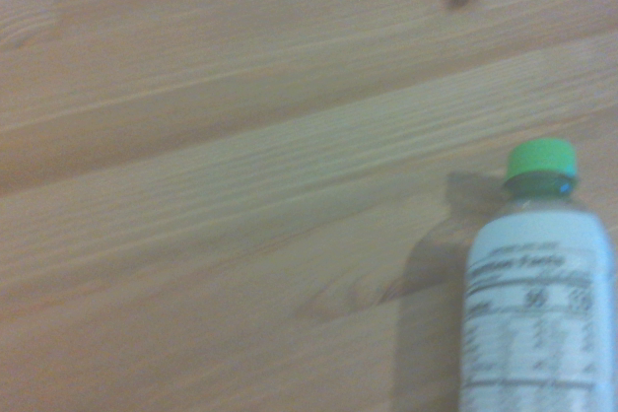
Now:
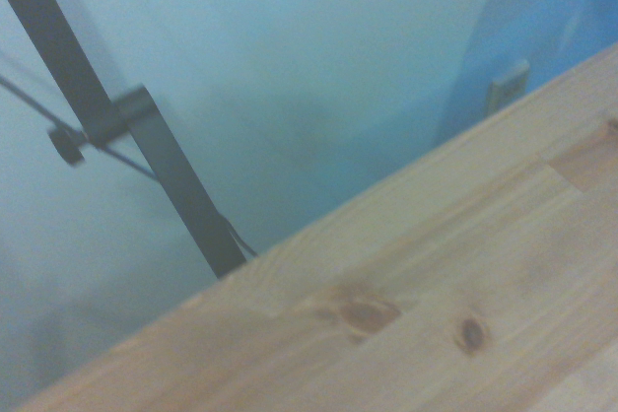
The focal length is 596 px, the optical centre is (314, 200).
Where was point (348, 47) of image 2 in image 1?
out of view
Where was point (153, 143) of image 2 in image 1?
out of view
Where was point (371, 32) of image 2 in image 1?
out of view
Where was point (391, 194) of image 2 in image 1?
out of view
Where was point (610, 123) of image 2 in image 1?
out of view
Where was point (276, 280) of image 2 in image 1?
out of view
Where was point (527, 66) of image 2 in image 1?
out of view
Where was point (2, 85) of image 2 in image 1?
out of view
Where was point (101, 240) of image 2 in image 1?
out of view
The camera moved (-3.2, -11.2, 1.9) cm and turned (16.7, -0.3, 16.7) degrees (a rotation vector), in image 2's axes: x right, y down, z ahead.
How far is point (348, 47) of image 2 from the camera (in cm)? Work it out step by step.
In image 1: out of view, so can't triangulate
Estimated depth ≈ 74.5 cm
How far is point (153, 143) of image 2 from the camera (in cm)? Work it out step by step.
In image 1: out of view, so can't triangulate
Estimated depth ≈ 43.4 cm
